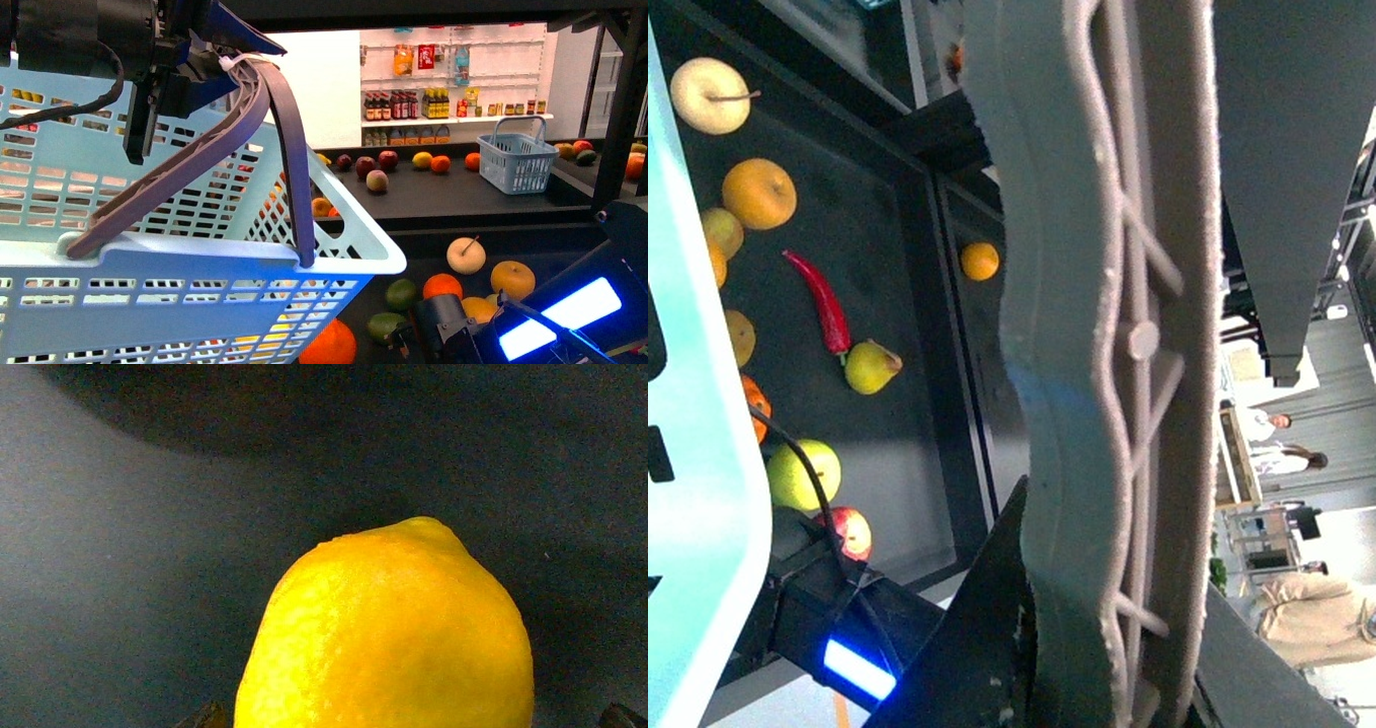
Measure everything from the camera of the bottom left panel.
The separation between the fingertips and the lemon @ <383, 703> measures 3 cm.
